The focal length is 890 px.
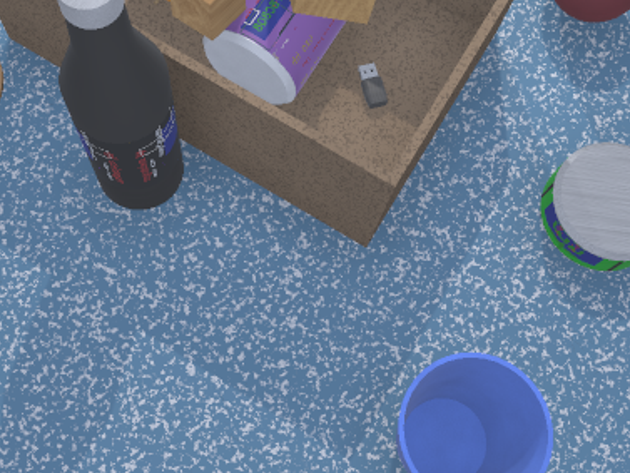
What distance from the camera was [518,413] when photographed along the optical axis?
53.1 cm

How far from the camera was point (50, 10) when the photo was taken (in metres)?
0.550

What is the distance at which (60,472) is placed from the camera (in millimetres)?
554

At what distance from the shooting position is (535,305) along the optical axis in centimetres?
61.1

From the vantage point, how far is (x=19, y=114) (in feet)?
2.042

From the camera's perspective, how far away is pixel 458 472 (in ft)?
1.869

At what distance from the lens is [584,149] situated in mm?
612

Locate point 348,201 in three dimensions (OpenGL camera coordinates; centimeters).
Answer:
(2.1, 2.2, -55.6)

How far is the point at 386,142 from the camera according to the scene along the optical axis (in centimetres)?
63.5

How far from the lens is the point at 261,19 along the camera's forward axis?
573mm

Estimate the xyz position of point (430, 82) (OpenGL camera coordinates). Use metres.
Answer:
(0.084, 0.113, -0.652)
